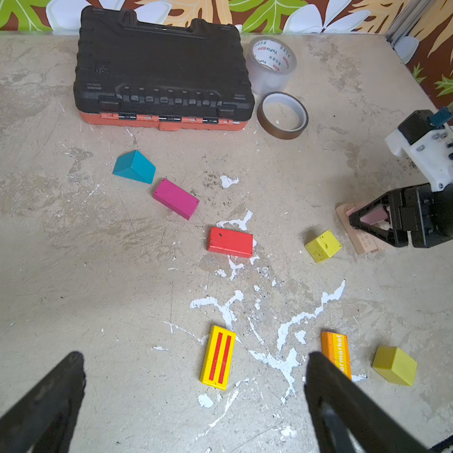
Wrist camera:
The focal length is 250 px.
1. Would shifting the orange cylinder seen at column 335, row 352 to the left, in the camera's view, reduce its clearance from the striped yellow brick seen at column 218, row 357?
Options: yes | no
yes
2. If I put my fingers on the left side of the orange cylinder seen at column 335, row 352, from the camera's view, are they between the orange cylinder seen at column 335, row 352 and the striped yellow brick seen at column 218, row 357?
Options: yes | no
yes
